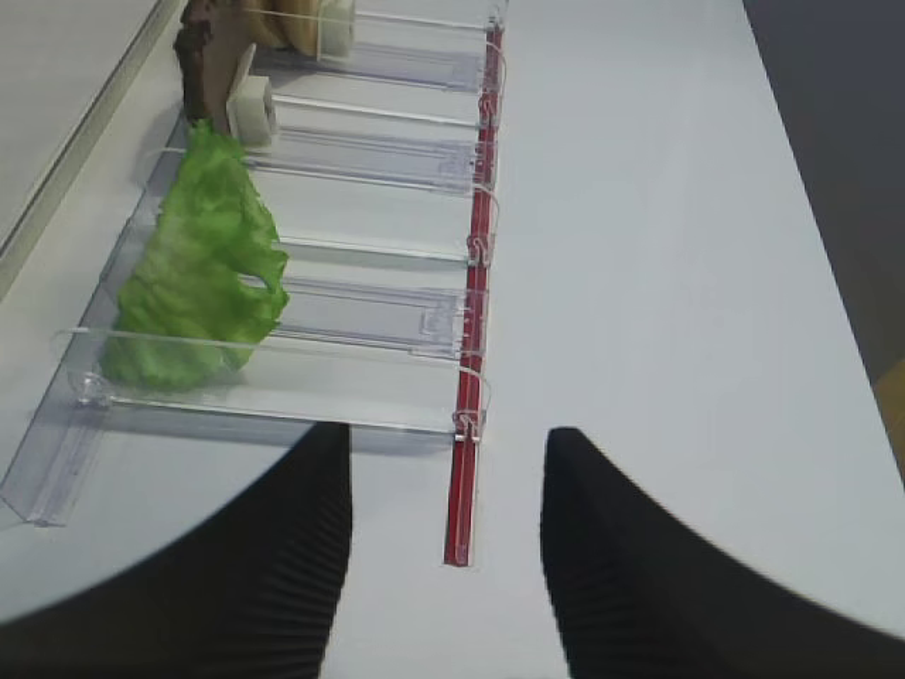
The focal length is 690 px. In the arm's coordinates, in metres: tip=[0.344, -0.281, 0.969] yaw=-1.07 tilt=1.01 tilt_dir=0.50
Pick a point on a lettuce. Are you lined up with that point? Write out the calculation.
Lettuce: at (200, 283)
Going straight down, the gripper lands at: (449, 652)
Error right in the image ≈ -0.105 m
Error up in the image ≈ 0.129 m
Image right, in the arm's axes = (cos(yaw), sin(yaw)) = (cos(-1.07), sin(-1.07)) = (0.480, -0.877)
Image up, in the arm's axes = (-sin(yaw), cos(yaw)) = (0.877, 0.480)
Move = error right × image right + error up × image up = -0.105 × (0.480, -0.877) + 0.129 × (0.877, 0.480) = (0.063, 0.154) m
New position = tip + move = (0.344, -0.281) + (0.063, 0.154) = (0.407, -0.127) m
Distance to move = √(0.063² + 0.154²) = 0.166 m
Lined up (within 0.02 m)? 0.166 ≥ 0.02, so no
